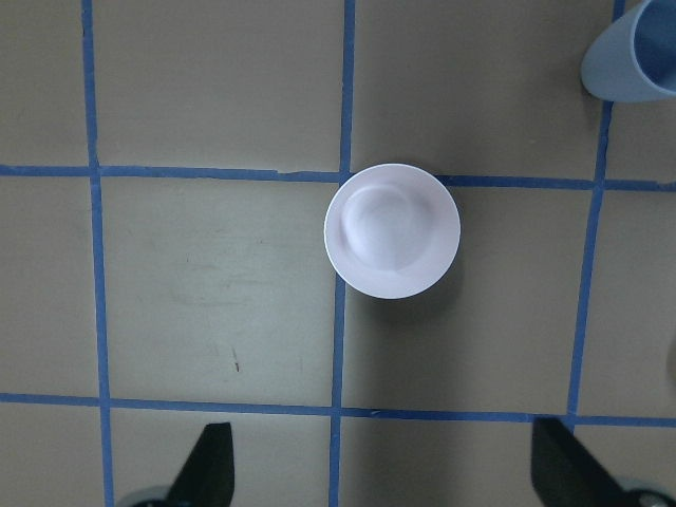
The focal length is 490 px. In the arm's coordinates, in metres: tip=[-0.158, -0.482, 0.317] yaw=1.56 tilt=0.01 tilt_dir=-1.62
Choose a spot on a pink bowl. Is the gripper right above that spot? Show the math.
Pink bowl: at (391, 231)
Spot straight below the gripper: (361, 284)
Offset right in the picture ≈ 0.031 m
Offset up in the picture ≈ 0.043 m
Picture right, in the arm's axes = (cos(yaw), sin(yaw)) = (cos(1.56), sin(1.56)) = (0.011, 1.000)
Picture up, in the arm's axes = (-sin(yaw), cos(yaw)) = (-1.000, 0.011)
Move = offset right * picture right + offset up * picture up = 0.031 * (0.011, 1.000) + 0.043 * (-1.000, 0.011) = (-0.043, 0.031) m
New position = tip + move = (-0.158, -0.482) + (-0.043, 0.031) = (-0.201, -0.451) m
Length of the move = sqrt((-0.043)^2 + 0.031^2) = 0.053 m
Lined up (within 0.02 m)? 0.053 >= 0.02, so no
